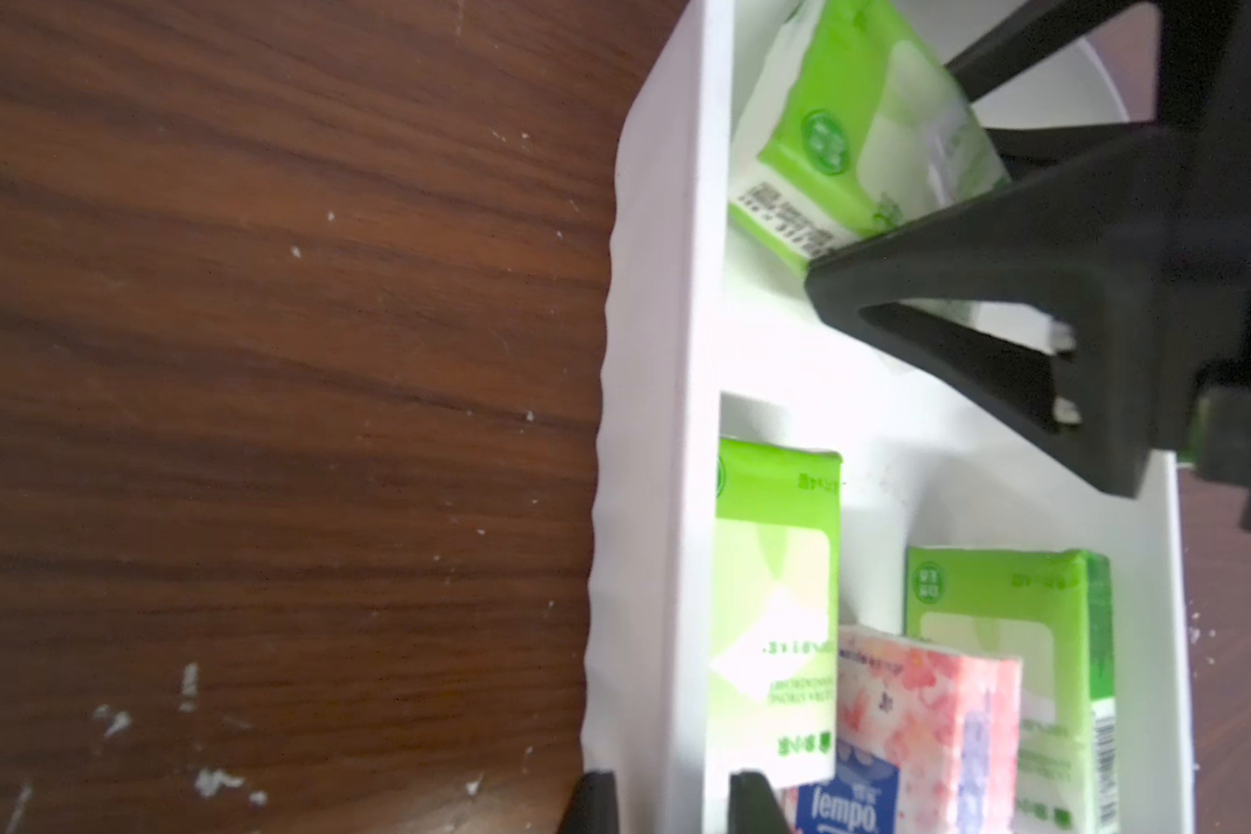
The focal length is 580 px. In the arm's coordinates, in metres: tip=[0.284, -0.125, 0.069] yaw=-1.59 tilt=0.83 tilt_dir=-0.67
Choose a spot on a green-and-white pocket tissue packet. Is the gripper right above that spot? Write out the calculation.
Green-and-white pocket tissue packet: pixel (858, 151)
Going straight down, the gripper lands at: (583, 720)
Offset right in the image ~ 0.036 m
Offset up in the image ~ 0.112 m
Image right, in the arm's axes = (cos(yaw), sin(yaw)) = (cos(-1.59), sin(-1.59)) = (-0.019, -1.000)
Image up, in the arm's axes = (-sin(yaw), cos(yaw)) = (1.000, -0.019)
Move = offset right * image right + offset up * image up = 0.036 * (-0.019, -1.000) + 0.112 * (1.000, -0.019) = (0.111, -0.038) m
Target = tip + move = (0.284, -0.125) + (0.111, -0.038) = (0.395, -0.163) m
Distance to move = sqrt(0.111**2 + (-0.038)**2) = 0.117 m
Lined up (within 0.02 m)? 0.117 >= 0.02, so no
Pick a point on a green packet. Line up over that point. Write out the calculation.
Green packet: pixel (992, 604)
Going straight down, the gripper lands at: (583, 720)
Offset right in the image ~ 0.119 m
Offset up in the image ~ 0.019 m
Image right, in the arm's axes = (cos(yaw), sin(yaw)) = (cos(-1.59), sin(-1.59)) = (-0.019, -1.000)
Image up, in the arm's axes = (-sin(yaw), cos(yaw)) = (1.000, -0.019)
Move = offset right * image right + offset up * image up = 0.119 * (-0.019, -1.000) + 0.019 * (1.000, -0.019) = (0.017, -0.119) m
Target = tip + move = (0.284, -0.125) + (0.017, -0.119) = (0.301, -0.244) m
Distance to move = sqrt(0.017**2 + (-0.119)**2) = 0.120 m
Lined up before the move (within 0.02 m)? 0.120 >= 0.02, so no
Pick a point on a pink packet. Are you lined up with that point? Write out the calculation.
Pink packet: pixel (905, 829)
Going straight down, the gripper lands at: (583, 720)
Offset right in the image ~ 0.065 m
Offset up in the image ~ -0.024 m
Image right, in the arm's axes = (cos(yaw), sin(yaw)) = (cos(-1.59), sin(-1.59)) = (-0.019, -1.000)
Image up, in the arm's axes = (-sin(yaw), cos(yaw)) = (1.000, -0.019)
Move = offset right * image right + offset up * image up = 0.065 * (-0.019, -1.000) + (-0.024) * (1.000, -0.019) = (-0.025, -0.065) m
Target = tip + move = (0.284, -0.125) + (-0.025, -0.065) = (0.259, -0.190) m
Distance to move = sqrt((-0.025)**2 + (-0.065)**2) = 0.070 m
Lined up (within 0.02 m)? 0.070 >= 0.02, so no
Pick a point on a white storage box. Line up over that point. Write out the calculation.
White storage box: pixel (917, 477)
Going straight down, the gripper lands at: (583, 720)
Offset right in the image ~ 0.125 m
Offset up in the image ~ 0.058 m
Image right, in the arm's axes = (cos(yaw), sin(yaw)) = (cos(-1.59), sin(-1.59)) = (-0.019, -1.000)
Image up, in the arm's axes = (-sin(yaw), cos(yaw)) = (1.000, -0.019)
Move = offset right * image right + offset up * image up = 0.125 * (-0.019, -1.000) + 0.058 * (1.000, -0.019) = (0.056, -0.126) m
Target = tip + move = (0.284, -0.125) + (0.056, -0.126) = (0.340, -0.251) m
Distance to move = sqrt(0.056**2 + (-0.126)**2) = 0.138 m
Lined up before the move (within 0.02 m)? 0.138 >= 0.02, so no
